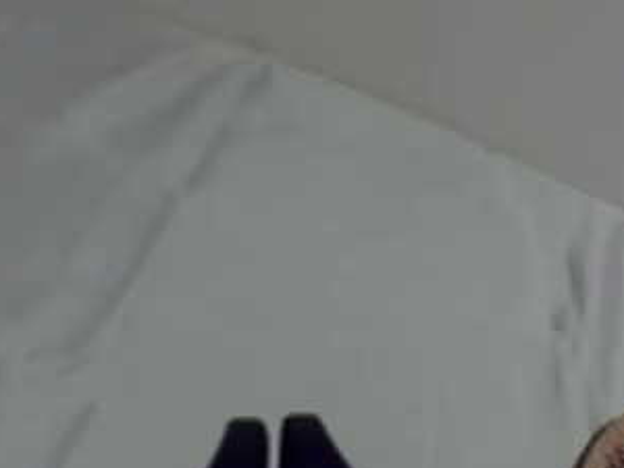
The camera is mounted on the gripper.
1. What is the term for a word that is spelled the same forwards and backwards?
A palindrome
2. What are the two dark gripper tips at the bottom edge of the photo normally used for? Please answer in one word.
Grasping
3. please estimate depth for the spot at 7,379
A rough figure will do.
13 inches
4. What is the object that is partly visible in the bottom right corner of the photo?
It cannot be identified with certainty, but it is a brownish object with a dark, curved edge, cut off by the frame.
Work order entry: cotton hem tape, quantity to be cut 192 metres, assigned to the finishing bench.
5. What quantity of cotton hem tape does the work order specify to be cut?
The work order specifies 192 metres of cotton hem tape.
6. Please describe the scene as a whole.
The image is dim and blurry, and a pale, wrinkled sheet of material fills most of the view against a plain greyish background. Two dark gripper tips appear at the bottom edge. A small part of a brownish object with a curved edge is visible in the bottom right corner.
